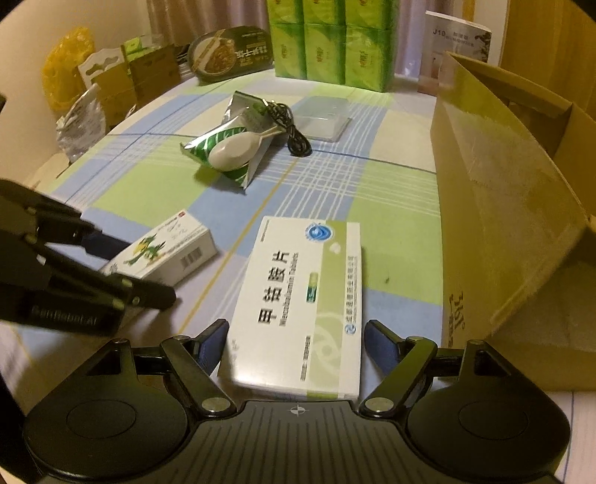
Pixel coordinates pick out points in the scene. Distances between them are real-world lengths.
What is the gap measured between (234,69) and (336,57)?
238 millimetres

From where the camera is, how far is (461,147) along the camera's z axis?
0.558 ft

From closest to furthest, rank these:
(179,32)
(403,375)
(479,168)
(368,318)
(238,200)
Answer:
(403,375)
(479,168)
(368,318)
(238,200)
(179,32)

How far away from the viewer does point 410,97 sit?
428 mm

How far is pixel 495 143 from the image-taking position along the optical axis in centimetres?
10.6

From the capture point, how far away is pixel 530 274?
7.0 cm

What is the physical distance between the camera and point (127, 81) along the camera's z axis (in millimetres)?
821

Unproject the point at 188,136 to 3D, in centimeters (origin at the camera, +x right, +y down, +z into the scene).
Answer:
(-15.2, -17.3, 35.0)

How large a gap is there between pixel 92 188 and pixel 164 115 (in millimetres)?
209

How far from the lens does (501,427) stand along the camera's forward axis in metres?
0.041

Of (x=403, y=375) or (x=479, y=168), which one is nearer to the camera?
(x=403, y=375)

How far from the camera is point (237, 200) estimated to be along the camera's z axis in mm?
251

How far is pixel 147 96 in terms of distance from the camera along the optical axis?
930 mm

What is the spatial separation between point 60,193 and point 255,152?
0.307m

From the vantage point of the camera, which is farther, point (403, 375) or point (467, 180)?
point (467, 180)

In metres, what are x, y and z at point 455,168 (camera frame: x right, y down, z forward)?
(0.123, -0.070, 0.184)

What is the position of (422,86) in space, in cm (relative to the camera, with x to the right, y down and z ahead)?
(25.1, -34.2, 43.9)

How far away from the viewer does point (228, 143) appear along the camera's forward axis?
251mm

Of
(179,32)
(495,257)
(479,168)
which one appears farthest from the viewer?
(179,32)

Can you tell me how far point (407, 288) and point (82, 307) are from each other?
19.3cm

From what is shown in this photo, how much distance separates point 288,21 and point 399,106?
0.274 metres

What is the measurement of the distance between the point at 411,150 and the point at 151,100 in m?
1.153
